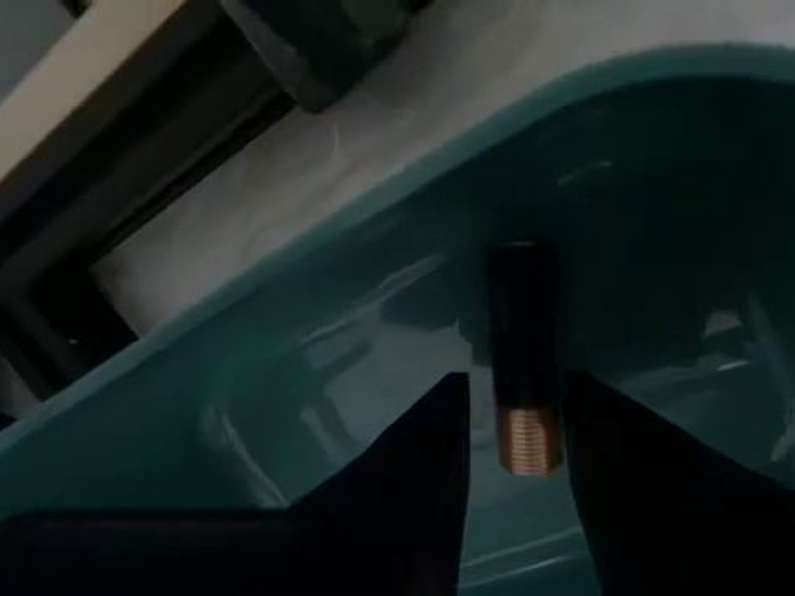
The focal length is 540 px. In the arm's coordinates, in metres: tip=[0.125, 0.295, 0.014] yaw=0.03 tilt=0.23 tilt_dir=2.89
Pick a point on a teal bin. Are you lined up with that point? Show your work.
Teal bin: pixel (729, 174)
Going straight down, the gripper lands at: (512, 396)
Gap right in the image ≈ 0.035 m
Gap up in the image ≈ 0.045 m
Image right, in the arm's axes = (cos(yaw), sin(yaw)) = (cos(0.03), sin(0.03)) = (1.000, 0.030)
Image up, in the arm's axes = (-sin(yaw), cos(yaw)) = (-0.030, 1.000)
Move = gap right * image right + gap up * image up = 0.035 * (1.000, 0.030) + 0.045 * (-0.030, 1.000) = (0.034, 0.046) m
Target = tip + move = (0.125, 0.295) + (0.034, 0.046) = (0.159, 0.341) m
Distance to move = sqrt(0.034^2 + 0.046^2) = 0.057 m
Lined up (within 0.02 m)? 0.057 >= 0.02, so no
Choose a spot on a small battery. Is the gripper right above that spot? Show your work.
Small battery: pixel (522, 259)
Going straight down, the gripper lands at: (512, 396)
Gap right in the image ≈ 0.001 m
Gap up in the image ≈ 0.029 m
Image right, in the arm's axes = (cos(yaw), sin(yaw)) = (cos(0.03), sin(0.03)) = (1.000, 0.030)
Image up, in the arm's axes = (-sin(yaw), cos(yaw)) = (-0.030, 1.000)
Move = gap right * image right + gap up * image up = 0.001 * (1.000, 0.030) + 0.029 * (-0.030, 1.000) = (0.000, 0.029) m
Target = tip + move = (0.125, 0.295) + (0.000, 0.029) = (0.125, 0.324) m
Distance to move = sqrt(0.000^2 + 0.029^2) = 0.029 m
Lined up (within 0.02 m)? 0.029 >= 0.02, so no
